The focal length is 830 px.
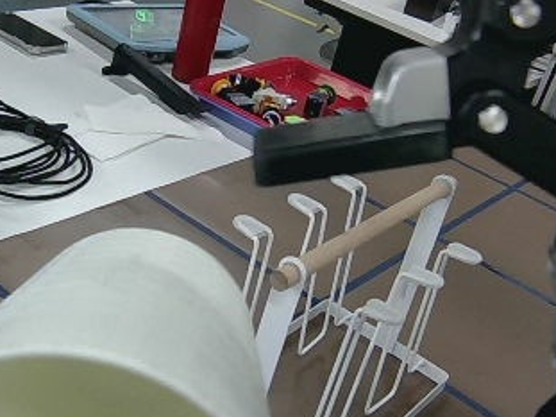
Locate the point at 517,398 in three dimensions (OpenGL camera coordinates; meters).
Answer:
(0.211, -0.167, -0.750)

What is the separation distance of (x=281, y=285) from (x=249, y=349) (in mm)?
318

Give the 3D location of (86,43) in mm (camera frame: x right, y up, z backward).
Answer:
(-335, 288, -1430)

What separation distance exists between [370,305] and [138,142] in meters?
0.699

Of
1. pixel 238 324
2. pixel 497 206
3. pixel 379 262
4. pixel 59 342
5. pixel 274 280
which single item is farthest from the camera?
pixel 497 206

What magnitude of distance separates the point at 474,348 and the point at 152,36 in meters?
0.892

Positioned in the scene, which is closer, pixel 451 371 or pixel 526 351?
pixel 451 371

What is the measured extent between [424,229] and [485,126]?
0.517 meters

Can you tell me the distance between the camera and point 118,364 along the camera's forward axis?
135mm

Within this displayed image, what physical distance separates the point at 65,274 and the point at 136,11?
1454 mm

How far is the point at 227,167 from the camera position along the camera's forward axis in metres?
0.993

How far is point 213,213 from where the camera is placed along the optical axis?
893 mm

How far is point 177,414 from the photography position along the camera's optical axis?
20.1 centimetres

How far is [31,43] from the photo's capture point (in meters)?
1.349

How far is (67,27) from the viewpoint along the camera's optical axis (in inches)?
57.83

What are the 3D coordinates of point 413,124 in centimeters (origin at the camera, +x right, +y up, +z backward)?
(2.7, 1.7, -16.6)

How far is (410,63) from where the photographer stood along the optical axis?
0.163 metres

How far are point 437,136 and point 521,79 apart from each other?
19 mm

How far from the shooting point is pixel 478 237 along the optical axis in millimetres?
1002

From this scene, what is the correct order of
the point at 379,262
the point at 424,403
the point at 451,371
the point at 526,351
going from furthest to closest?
1. the point at 379,262
2. the point at 526,351
3. the point at 451,371
4. the point at 424,403

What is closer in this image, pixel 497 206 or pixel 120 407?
pixel 120 407

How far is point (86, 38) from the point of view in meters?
1.451

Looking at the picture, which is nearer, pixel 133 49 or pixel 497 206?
pixel 497 206
